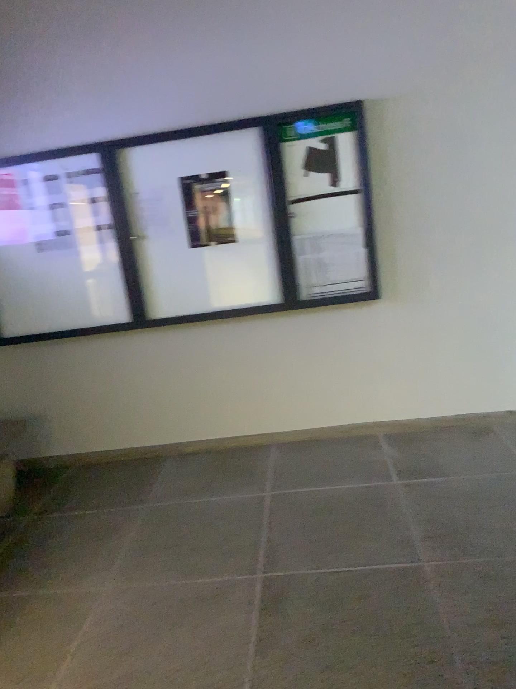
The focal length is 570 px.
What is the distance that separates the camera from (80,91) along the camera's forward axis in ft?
10.9

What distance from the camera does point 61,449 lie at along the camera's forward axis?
383 cm

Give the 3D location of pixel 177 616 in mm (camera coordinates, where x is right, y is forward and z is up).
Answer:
(-305, 2195, -1073)

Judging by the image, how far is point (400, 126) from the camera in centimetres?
324

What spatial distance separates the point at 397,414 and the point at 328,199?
55.5 inches

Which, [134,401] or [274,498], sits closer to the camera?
[274,498]

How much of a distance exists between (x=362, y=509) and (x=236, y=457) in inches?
40.2

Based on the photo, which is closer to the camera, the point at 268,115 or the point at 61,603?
the point at 61,603

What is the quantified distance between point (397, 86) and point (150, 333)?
2058mm

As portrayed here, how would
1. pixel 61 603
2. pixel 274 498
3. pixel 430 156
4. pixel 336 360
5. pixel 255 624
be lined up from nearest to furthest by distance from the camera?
pixel 255 624 < pixel 61 603 < pixel 274 498 < pixel 430 156 < pixel 336 360

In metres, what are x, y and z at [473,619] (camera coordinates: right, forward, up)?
(0.75, 1.97, -0.97)

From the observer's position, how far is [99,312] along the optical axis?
3609mm

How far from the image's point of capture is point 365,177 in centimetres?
331

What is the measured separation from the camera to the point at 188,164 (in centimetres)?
337

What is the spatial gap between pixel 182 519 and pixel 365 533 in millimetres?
931

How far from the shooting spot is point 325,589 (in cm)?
223

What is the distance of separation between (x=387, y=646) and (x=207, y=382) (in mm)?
2053

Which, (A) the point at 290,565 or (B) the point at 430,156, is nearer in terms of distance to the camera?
(A) the point at 290,565

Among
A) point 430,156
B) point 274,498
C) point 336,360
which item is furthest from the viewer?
point 336,360

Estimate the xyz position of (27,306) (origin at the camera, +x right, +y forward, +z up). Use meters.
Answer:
(-1.47, 3.65, 0.19)

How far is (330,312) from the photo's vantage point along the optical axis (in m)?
3.52

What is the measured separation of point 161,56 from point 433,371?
8.06 feet

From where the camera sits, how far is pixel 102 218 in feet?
11.4
